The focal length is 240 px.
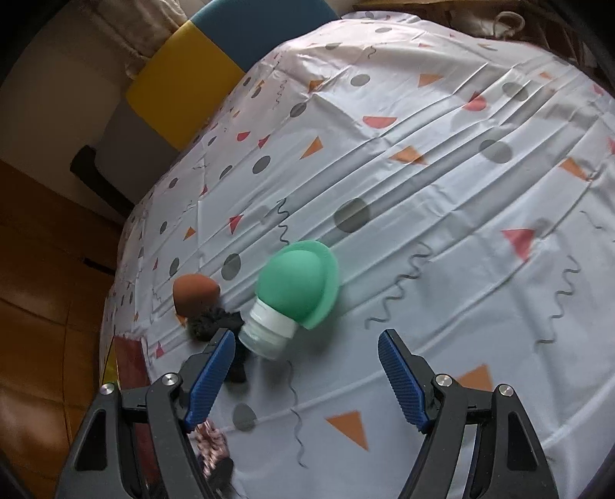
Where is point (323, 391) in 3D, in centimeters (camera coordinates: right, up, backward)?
(1.2, -8.6, -14.9)

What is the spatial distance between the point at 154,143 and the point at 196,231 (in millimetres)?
686

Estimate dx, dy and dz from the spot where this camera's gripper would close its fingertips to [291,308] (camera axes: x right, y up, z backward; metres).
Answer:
(-0.011, 0.010, -0.026)

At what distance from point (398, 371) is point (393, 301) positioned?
0.06 metres

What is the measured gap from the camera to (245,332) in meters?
0.16

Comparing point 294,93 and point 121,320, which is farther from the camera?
point 121,320

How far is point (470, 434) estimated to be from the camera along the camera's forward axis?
0.09m

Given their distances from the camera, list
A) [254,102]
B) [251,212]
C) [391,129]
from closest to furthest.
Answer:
[391,129] < [251,212] < [254,102]

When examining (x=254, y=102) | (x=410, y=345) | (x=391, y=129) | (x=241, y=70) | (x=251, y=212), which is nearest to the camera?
(x=410, y=345)

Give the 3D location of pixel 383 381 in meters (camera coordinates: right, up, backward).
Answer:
(0.048, -0.071, -0.130)

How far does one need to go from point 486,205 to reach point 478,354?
99 mm

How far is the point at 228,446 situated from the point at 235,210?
26.5 centimetres

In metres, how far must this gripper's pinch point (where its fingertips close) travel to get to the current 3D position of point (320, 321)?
0.04

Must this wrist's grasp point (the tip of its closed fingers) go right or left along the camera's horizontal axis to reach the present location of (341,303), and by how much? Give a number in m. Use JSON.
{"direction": "right", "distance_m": 0.024}

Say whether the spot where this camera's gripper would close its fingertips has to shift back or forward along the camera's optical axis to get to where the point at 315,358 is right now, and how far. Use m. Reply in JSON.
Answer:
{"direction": "forward", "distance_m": 0.032}

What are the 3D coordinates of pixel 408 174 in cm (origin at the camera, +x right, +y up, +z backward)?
(8.2, 7.5, -16.7)

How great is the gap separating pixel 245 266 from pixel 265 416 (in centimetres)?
14.5

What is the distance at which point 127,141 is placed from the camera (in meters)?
0.63

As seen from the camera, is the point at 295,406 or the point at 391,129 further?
the point at 391,129

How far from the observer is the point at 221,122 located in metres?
0.49

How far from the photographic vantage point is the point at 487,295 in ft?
0.37

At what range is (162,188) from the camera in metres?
0.49

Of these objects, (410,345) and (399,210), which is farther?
(399,210)

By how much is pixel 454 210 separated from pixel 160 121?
36.61 inches

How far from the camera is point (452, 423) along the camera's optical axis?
4.9 centimetres

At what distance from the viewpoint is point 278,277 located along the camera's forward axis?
16.0 cm

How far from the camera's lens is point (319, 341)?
0.541ft
